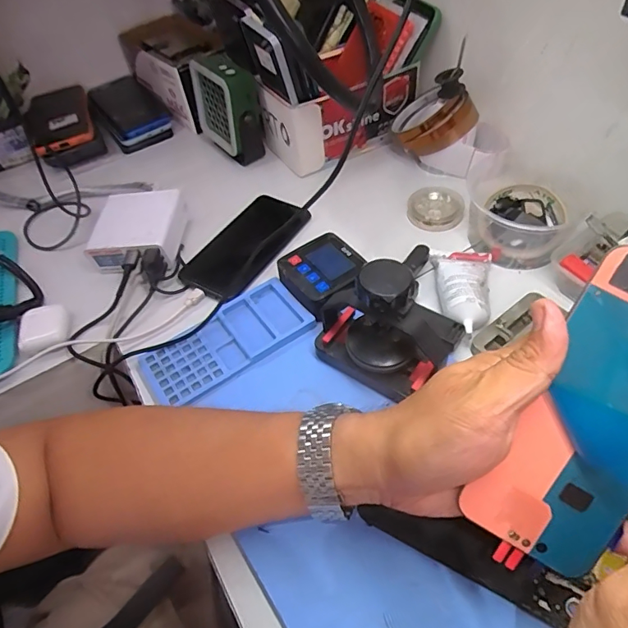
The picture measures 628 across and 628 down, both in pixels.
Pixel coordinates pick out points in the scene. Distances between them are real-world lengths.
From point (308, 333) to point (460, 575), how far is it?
22.1cm

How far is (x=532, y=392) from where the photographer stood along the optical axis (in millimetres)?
214

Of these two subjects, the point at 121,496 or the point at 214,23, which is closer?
the point at 121,496

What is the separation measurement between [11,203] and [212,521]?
0.537 metres

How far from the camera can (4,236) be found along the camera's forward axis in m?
0.581

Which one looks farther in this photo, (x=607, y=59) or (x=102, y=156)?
(x=102, y=156)

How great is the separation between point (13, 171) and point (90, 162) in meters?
0.130

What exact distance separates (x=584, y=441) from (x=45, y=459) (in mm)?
323

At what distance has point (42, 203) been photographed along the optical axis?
0.606 m

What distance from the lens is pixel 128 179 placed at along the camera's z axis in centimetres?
64.2

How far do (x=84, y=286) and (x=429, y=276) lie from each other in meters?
0.378

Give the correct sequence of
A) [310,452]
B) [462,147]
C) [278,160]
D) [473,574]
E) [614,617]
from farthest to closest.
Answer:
[278,160]
[462,147]
[473,574]
[310,452]
[614,617]

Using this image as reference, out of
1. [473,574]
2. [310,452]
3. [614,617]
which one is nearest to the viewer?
[614,617]

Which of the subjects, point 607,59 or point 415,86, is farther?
point 415,86

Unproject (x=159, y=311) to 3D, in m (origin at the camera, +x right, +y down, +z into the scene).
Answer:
(-0.154, -0.002, 0.472)

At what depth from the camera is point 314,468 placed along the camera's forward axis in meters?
0.264

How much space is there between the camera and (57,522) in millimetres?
308

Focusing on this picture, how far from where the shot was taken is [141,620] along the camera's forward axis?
0.456 meters

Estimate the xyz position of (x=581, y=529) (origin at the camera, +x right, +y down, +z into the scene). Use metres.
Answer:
(0.133, 0.107, 0.232)

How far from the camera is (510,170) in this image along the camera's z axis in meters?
0.534

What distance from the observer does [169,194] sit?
52.8 cm

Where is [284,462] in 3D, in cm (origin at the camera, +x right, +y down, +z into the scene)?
(-1.7, 8.6, 27.2)

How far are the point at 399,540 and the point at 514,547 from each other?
91mm
